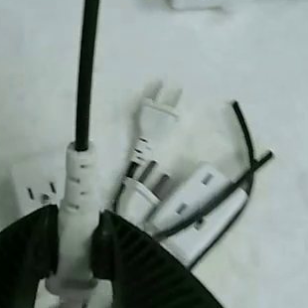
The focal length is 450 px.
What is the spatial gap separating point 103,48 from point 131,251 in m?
0.212

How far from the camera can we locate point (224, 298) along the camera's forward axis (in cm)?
23.6

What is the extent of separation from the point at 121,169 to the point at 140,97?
0.176 feet

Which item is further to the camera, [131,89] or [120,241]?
[131,89]

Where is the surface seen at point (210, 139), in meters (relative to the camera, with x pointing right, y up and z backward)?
(0.033, 0.008, -0.277)

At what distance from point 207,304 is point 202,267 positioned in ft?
0.484

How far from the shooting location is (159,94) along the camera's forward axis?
0.290 meters

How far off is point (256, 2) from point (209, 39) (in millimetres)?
45

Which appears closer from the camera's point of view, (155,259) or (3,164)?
(155,259)

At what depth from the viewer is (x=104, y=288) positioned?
0.746 feet

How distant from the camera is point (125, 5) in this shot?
32.3 cm

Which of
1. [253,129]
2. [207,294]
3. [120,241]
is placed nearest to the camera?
[207,294]

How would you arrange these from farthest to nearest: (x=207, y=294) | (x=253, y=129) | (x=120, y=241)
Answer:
1. (x=253, y=129)
2. (x=120, y=241)
3. (x=207, y=294)

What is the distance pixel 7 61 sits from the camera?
297mm

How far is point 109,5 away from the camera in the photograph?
32.3 centimetres

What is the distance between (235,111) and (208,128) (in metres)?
0.019

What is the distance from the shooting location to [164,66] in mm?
301

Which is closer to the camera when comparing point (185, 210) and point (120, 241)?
point (120, 241)

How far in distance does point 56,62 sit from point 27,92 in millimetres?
30

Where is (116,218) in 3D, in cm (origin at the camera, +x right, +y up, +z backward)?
(-1.1, -1.9, -13.6)

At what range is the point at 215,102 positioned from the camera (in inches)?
11.38

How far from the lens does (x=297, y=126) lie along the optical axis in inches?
11.21

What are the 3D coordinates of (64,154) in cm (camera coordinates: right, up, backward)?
(-5.1, 0.0, -25.6)
